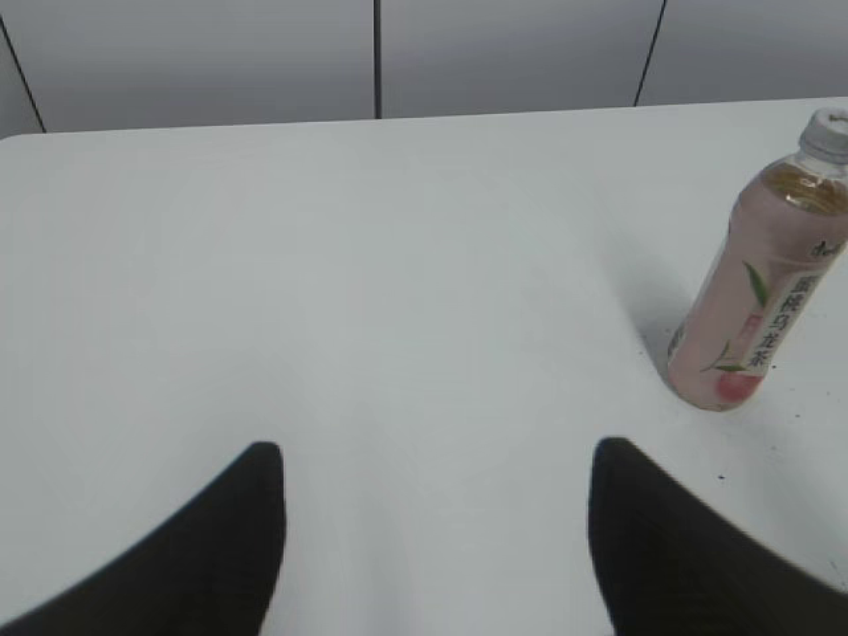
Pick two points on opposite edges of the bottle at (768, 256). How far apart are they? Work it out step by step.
Physical size: about 6.0 cm
Edges: (726, 230), (816, 287)
Apparent size = sqrt((816 - 726)^2 + (287 - 230)^2) = 107 px
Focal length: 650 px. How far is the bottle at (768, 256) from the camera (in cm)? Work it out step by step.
Depth = focal length * physical size / apparent size = 650 * 6.0 / 107 = 36.4 cm
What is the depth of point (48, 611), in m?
0.071
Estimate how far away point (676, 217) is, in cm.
62.2
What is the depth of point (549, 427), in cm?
44.3
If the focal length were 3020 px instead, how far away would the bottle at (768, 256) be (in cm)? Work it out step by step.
Depth = focal length * physical size / apparent size = 3020 * 6.0 / 107 = 169.3 cm
